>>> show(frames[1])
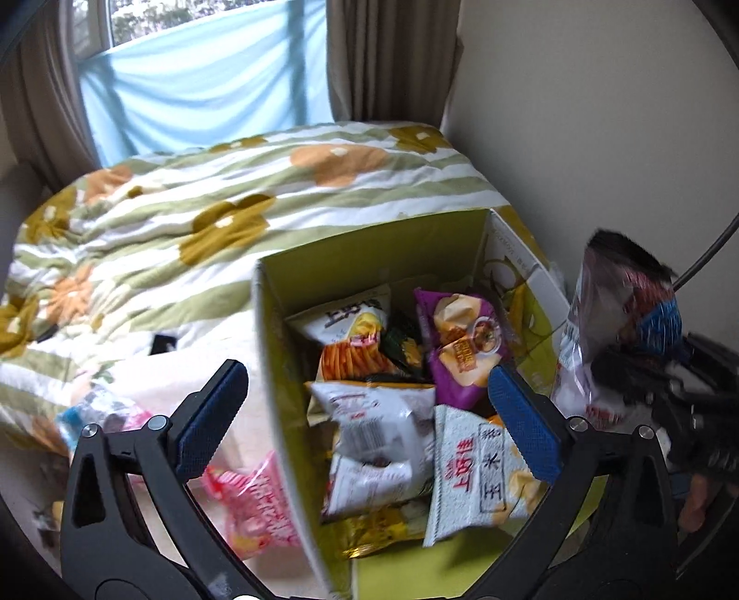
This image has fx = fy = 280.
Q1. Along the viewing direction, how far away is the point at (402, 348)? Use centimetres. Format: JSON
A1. {"value_cm": 25}

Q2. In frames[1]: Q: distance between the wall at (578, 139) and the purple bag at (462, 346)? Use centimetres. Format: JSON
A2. {"value_cm": 74}

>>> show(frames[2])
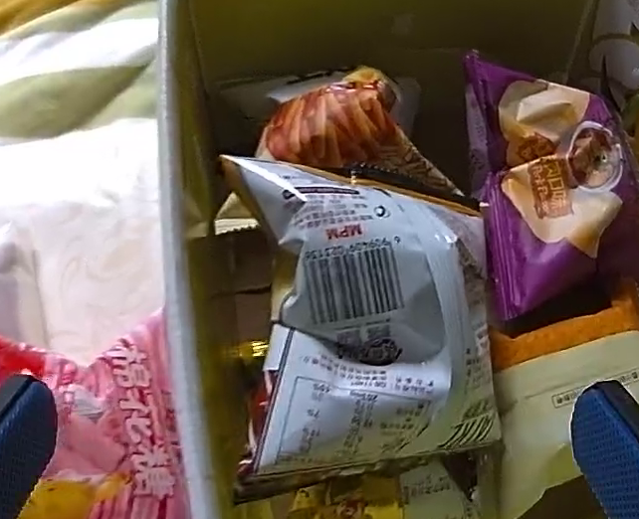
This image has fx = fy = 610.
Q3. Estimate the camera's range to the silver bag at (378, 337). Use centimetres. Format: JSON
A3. {"value_cm": 19}

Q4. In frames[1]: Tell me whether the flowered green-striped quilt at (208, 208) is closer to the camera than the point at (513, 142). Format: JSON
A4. {"value": true}

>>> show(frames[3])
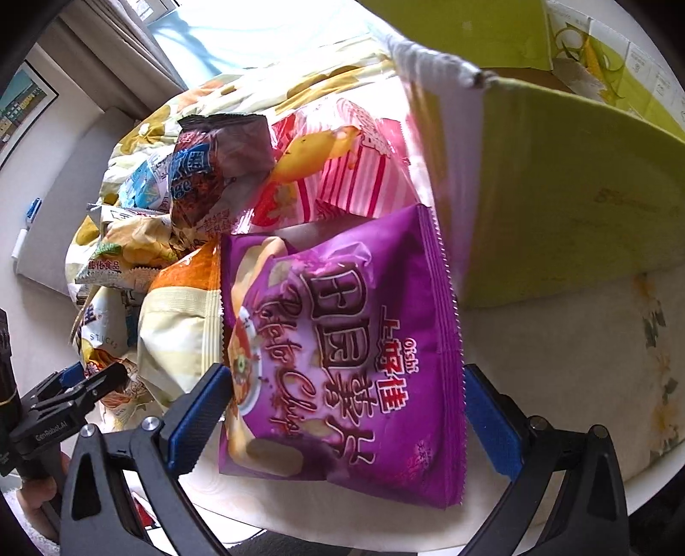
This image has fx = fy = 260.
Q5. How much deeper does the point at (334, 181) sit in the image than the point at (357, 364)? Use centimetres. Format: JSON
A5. {"value_cm": 5}

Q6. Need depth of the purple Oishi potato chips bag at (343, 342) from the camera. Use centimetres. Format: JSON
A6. {"value_cm": 8}

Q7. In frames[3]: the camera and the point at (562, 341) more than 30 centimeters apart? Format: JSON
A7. {"value": false}

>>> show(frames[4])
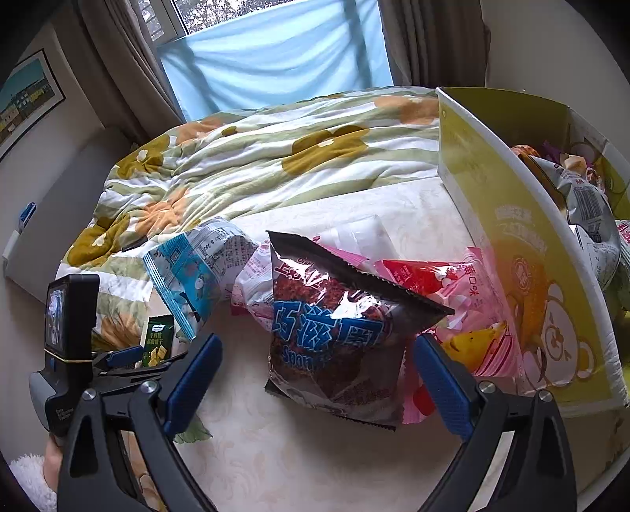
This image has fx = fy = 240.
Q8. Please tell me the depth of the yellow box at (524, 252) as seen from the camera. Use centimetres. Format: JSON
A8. {"value_cm": 12}

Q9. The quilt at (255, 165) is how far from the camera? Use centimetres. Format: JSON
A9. {"value_cm": 72}

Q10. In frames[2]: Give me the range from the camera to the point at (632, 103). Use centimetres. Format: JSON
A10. {"value_cm": 30}

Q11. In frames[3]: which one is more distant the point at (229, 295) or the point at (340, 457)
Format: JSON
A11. {"value": "point at (229, 295)"}

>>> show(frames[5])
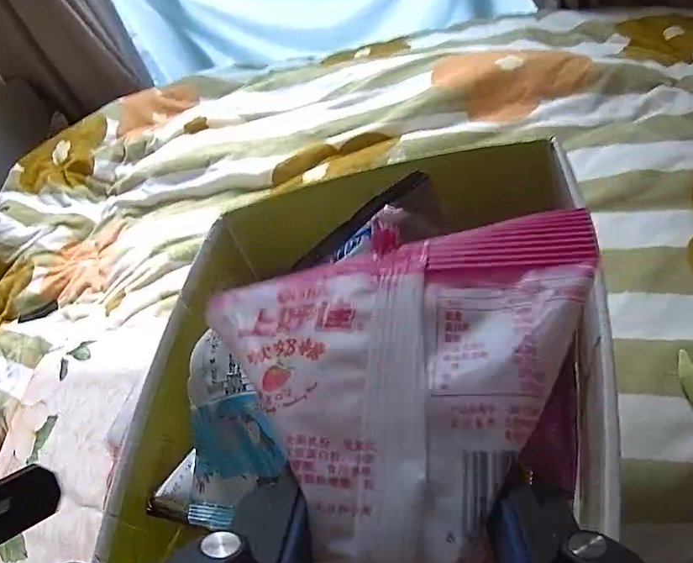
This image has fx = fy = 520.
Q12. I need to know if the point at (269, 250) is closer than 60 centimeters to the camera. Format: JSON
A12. {"value": true}

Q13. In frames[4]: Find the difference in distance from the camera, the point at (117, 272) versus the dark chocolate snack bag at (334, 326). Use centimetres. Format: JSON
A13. {"value_cm": 48}

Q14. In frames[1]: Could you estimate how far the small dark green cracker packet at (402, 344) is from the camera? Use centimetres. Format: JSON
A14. {"value_cm": 25}

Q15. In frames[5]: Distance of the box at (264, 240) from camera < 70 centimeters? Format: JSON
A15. {"value": true}

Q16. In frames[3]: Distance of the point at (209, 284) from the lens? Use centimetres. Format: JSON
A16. {"value_cm": 12}

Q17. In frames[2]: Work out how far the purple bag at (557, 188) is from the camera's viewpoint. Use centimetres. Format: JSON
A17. {"value_cm": 26}

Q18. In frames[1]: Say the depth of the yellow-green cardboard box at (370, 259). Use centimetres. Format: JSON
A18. {"value_cm": 28}

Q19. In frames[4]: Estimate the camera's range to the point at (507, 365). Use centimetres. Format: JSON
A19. {"value_cm": 12}

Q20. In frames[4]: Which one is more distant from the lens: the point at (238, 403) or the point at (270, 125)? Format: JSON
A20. {"value": "point at (270, 125)"}

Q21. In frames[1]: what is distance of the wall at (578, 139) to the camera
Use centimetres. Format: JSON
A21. {"value_cm": 55}

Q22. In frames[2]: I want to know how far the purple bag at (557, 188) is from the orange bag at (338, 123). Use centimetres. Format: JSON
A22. {"value_cm": 10}

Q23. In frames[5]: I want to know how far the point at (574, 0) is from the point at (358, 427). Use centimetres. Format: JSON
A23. {"value_cm": 135}

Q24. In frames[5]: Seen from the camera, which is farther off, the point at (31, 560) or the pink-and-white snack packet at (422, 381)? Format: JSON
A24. {"value": "point at (31, 560)"}

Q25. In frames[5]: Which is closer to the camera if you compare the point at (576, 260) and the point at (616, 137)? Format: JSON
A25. {"value": "point at (576, 260)"}

